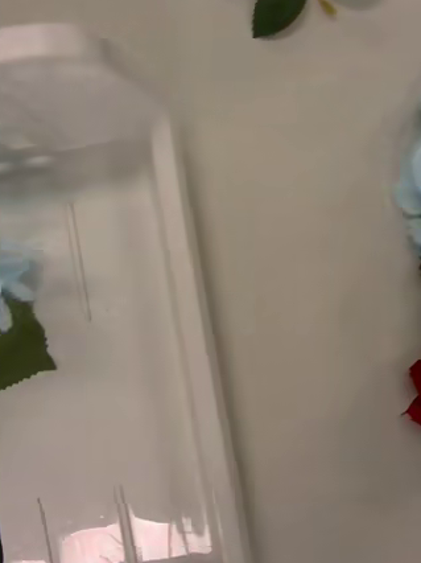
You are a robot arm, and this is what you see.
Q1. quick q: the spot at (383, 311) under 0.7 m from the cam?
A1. Yes

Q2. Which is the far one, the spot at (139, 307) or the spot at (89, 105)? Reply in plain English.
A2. The spot at (139, 307) is further.

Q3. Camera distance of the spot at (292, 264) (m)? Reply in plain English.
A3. Estimated at 0.339 m.

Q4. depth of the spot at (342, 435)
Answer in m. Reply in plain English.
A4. Roughly 0.346 m from the viewpoint.

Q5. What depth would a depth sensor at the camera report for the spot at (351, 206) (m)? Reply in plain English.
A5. Looks like 0.337 m.

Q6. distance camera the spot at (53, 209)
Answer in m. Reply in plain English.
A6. It's about 0.323 m away.

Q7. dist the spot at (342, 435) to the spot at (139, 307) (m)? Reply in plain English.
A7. Somewhere around 0.159 m.

